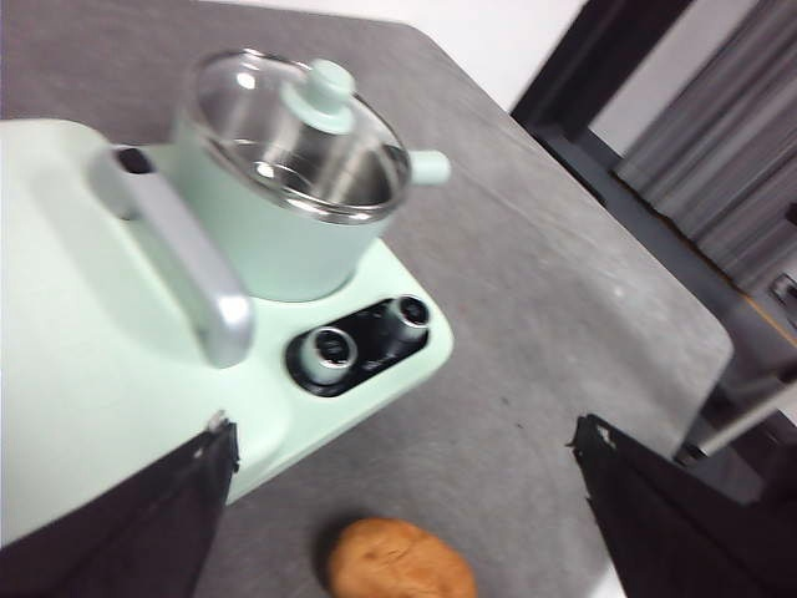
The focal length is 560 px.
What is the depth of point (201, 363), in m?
0.295
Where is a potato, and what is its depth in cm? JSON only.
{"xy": [401, 562], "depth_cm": 34.5}
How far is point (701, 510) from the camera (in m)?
0.082
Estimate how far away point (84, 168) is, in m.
0.341
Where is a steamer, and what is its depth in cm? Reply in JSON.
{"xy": [293, 212], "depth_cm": 32.9}
